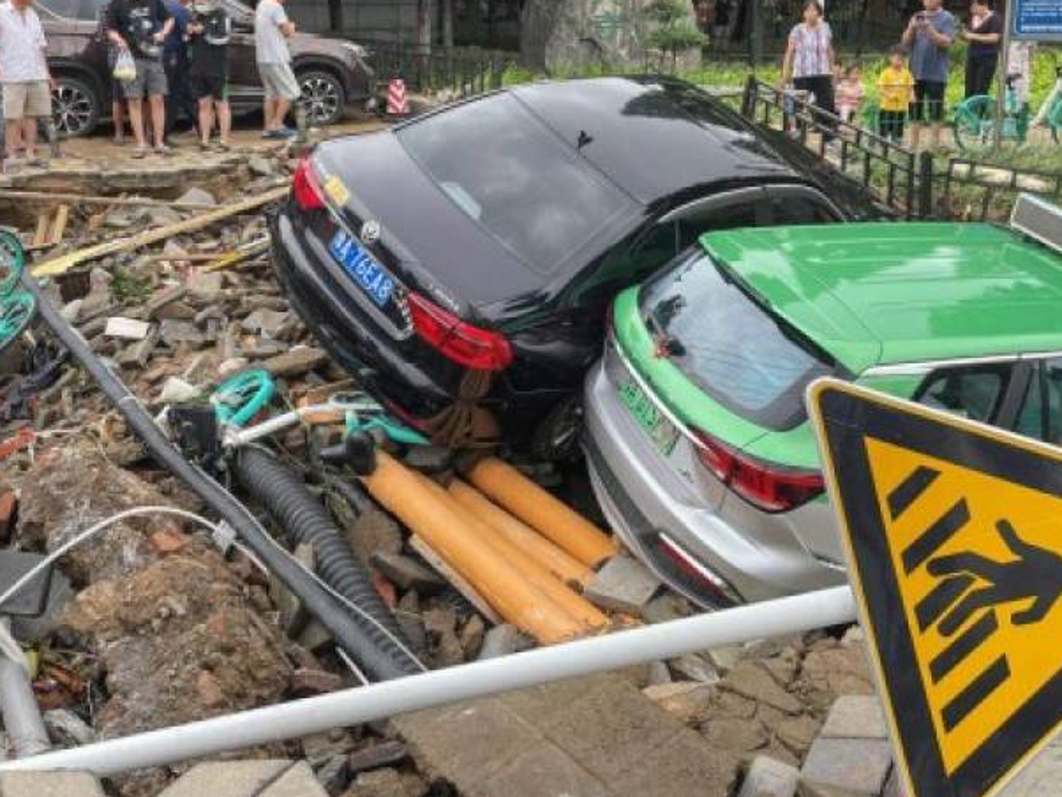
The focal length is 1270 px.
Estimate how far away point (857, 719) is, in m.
3.516
